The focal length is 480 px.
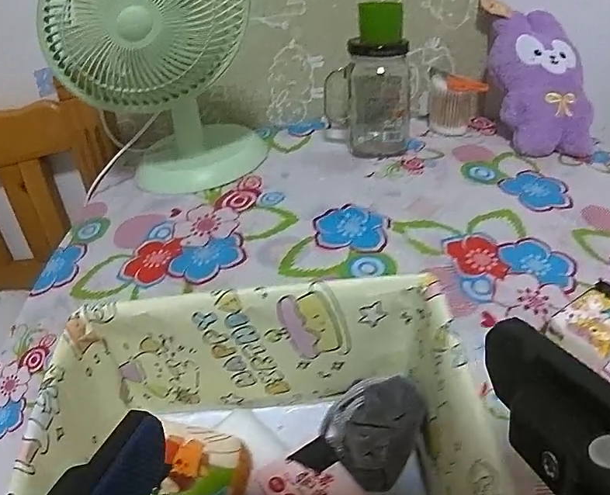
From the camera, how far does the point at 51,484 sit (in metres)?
0.171

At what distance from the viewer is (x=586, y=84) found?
2.113 feet

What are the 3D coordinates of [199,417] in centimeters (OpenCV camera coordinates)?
(-6.6, 10.2, 27.4)

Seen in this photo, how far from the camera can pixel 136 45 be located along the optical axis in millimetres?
401

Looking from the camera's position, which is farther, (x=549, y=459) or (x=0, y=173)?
(x=0, y=173)

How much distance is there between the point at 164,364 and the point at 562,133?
540 mm

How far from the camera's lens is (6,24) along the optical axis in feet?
1.862

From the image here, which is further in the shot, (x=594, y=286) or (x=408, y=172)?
(x=408, y=172)

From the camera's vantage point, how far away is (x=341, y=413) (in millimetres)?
222

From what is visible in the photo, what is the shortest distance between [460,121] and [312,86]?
216 millimetres

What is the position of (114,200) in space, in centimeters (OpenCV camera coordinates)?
(-23.4, -6.0, 55.2)

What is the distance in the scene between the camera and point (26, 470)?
0.161 metres

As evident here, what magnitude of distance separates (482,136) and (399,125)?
146mm

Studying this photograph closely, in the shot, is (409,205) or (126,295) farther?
(409,205)

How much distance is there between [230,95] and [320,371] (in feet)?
1.698

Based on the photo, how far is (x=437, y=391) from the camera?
0.205 meters

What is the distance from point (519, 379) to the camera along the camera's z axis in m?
0.082
